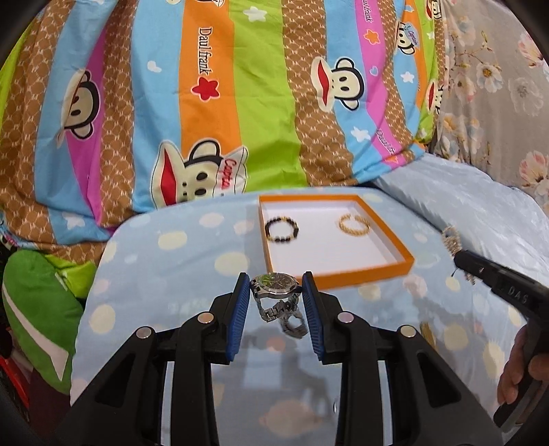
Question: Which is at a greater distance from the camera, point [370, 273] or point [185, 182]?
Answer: point [185, 182]

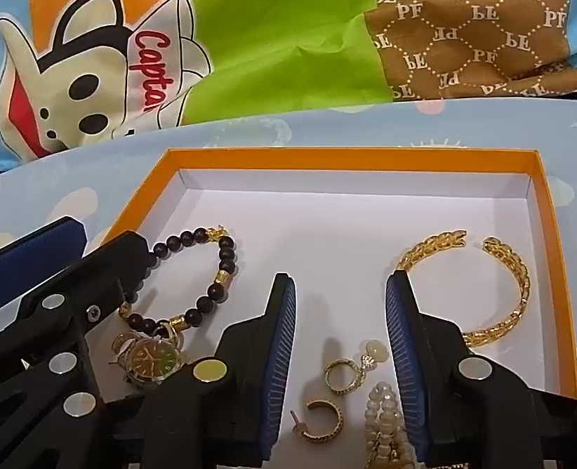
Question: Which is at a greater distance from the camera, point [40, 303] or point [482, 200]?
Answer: point [482, 200]

